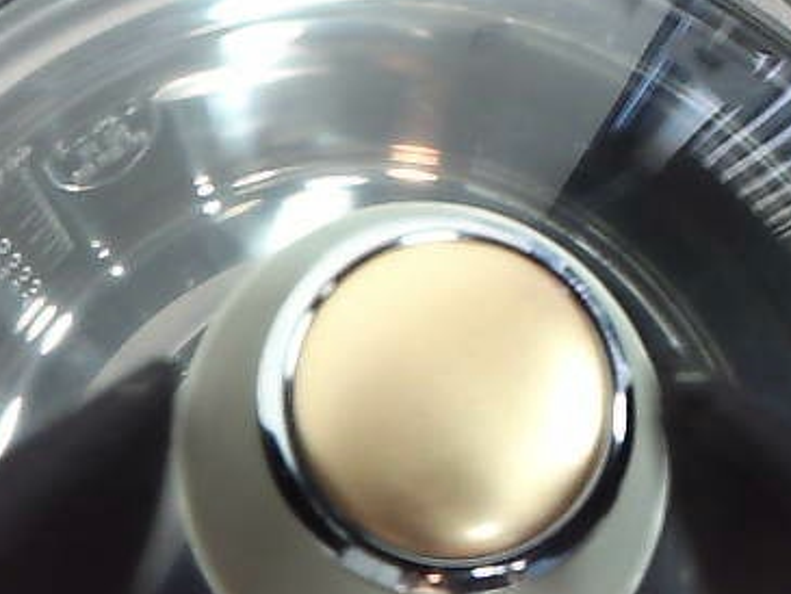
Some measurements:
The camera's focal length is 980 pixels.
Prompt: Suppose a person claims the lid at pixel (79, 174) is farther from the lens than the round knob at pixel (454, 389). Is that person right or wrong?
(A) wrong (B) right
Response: B

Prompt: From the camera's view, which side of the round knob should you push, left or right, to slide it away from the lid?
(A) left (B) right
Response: A

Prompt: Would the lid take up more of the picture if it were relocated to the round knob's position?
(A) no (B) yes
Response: B

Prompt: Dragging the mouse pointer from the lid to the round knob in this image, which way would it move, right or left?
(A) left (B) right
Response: B

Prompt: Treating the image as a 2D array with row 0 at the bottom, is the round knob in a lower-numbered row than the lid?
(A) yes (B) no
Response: A

